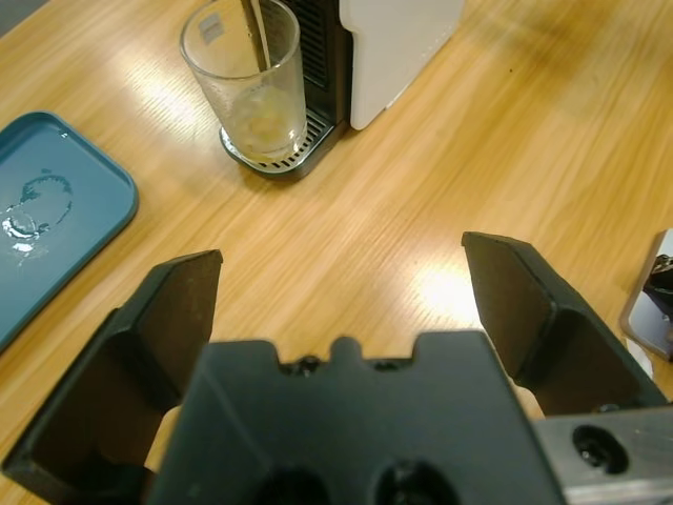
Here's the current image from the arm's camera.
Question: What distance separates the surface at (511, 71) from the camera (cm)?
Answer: Its depth is about 32.2 cm.

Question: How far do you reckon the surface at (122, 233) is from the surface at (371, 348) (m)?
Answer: Somewhere around 0.231 m.

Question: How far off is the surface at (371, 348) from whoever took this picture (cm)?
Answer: Depth: 24.1 cm.

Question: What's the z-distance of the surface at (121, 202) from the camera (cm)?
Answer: Depth: 27.1 cm.

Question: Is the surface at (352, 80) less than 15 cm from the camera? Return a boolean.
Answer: False

